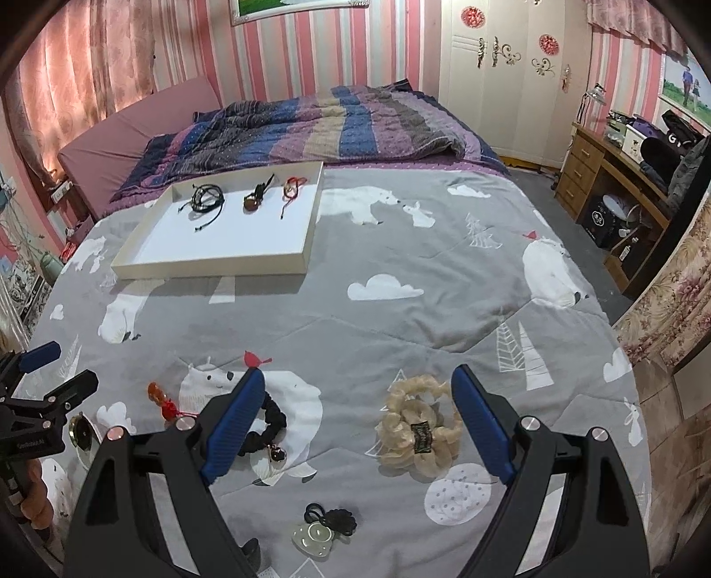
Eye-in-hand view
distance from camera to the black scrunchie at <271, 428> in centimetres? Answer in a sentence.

The camera is separated from the black scrunchie at <271, 428> by 19.6 cm.

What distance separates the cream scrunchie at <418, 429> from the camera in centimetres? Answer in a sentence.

The distance between the lens and the cream scrunchie at <418, 429> is 19.3 cm.

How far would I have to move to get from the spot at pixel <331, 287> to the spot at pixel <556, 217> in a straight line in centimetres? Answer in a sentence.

The 3D distance between the spot at pixel <331, 287> and the spot at pixel <556, 217> comes to 217.1 cm.

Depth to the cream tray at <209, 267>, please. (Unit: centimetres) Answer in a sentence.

The camera is separated from the cream tray at <209, 267> by 30.5 cm.

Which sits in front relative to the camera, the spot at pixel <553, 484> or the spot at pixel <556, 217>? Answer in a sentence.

Depth-wise, of the spot at pixel <553, 484> and the spot at pixel <556, 217>, the nearer is the spot at pixel <553, 484>.

